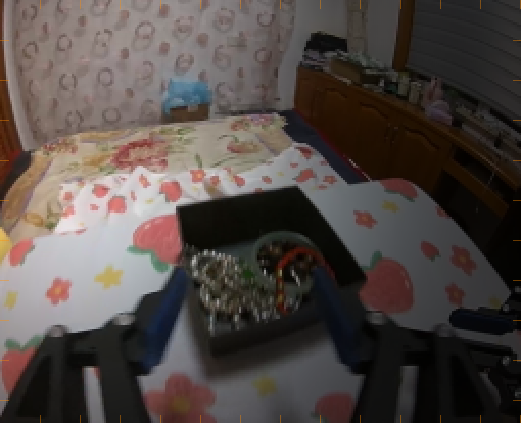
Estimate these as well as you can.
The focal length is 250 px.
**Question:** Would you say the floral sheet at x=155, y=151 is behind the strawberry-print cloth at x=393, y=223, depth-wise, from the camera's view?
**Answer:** Yes

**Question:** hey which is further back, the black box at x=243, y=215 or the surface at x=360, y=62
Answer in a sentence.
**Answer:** Looking at the black box at x=243, y=215 and the surface at x=360, y=62, the one further back is the surface at x=360, y=62.

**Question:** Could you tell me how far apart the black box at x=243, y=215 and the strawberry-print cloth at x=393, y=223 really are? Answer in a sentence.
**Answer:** Going straight from the black box at x=243, y=215 to the strawberry-print cloth at x=393, y=223 covers 0.216 m.

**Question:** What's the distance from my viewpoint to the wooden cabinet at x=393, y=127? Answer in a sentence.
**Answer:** The z-distance from the camera to the wooden cabinet at x=393, y=127 is 1.257 m.

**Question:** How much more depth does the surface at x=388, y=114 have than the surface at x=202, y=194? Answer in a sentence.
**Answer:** With the surface at x=202, y=194 set to zero depth, the surface at x=388, y=114 sits at 0.537 m.

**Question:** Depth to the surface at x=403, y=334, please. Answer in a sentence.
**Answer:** The distance between the lens and the surface at x=403, y=334 is 0.064 m.

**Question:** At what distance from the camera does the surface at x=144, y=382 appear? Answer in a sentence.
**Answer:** The surface at x=144, y=382 lies at roughly 0.145 m from the camera.

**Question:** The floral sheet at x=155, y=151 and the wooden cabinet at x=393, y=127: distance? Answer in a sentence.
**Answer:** The vector from the floral sheet at x=155, y=151 to the wooden cabinet at x=393, y=127 has a length of 1.297 m.

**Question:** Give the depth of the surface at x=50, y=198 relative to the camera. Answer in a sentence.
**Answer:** Seen from the camera, the surface at x=50, y=198 lies at a depth of 0.632 m.

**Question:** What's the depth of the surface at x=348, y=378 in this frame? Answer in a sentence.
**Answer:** The distance between the lens and the surface at x=348, y=378 is 0.162 m.

